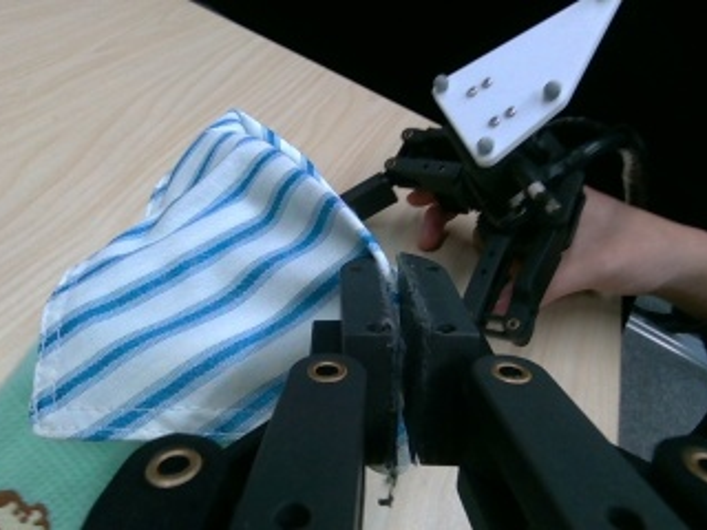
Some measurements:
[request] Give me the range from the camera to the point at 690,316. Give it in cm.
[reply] Depth: 30.9cm.
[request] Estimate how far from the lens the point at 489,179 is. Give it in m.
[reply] 0.236m.
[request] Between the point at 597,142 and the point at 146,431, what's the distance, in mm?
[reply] They're about 230mm apart.
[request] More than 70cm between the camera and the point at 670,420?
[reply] yep
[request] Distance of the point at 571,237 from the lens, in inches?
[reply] The depth is 9.5in.
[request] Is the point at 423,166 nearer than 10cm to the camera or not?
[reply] nope
